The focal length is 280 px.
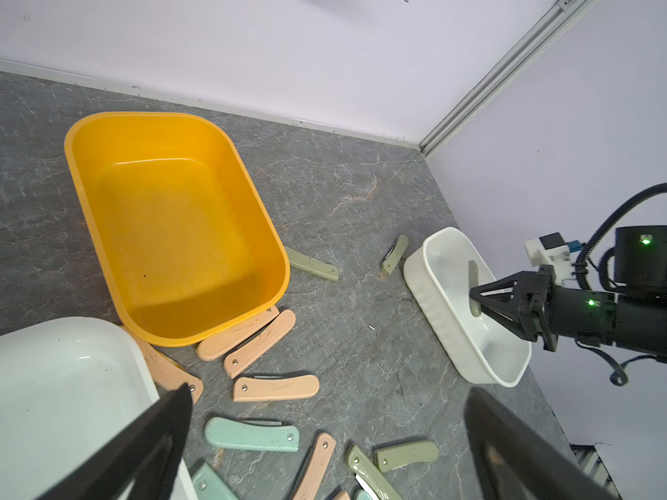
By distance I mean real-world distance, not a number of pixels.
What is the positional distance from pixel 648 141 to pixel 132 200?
809mm

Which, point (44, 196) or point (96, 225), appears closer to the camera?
point (96, 225)

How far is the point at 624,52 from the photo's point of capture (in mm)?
518

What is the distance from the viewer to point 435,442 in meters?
0.40

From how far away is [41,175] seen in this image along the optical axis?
0.925ft

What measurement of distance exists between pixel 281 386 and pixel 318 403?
5.5cm

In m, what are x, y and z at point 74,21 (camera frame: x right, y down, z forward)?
(-0.313, -0.258, 0.319)

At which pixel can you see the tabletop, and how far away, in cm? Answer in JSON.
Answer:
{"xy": [348, 194], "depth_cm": 53.1}

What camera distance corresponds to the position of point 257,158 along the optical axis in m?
0.45

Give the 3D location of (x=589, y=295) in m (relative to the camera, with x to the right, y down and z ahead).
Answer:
(0.273, 0.045, 0.316)

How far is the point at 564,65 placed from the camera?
0.58 metres

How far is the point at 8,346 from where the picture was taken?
18.3 centimetres

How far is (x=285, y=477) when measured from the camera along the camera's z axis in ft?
0.94

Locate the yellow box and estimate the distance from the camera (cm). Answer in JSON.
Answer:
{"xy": [174, 207], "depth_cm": 34.1}

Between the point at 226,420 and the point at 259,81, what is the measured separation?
47.2 centimetres

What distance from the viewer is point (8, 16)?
0.29m

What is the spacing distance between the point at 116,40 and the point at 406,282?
54.1 centimetres

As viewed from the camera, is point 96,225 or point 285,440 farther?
point 285,440

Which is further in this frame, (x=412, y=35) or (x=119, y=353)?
(x=412, y=35)
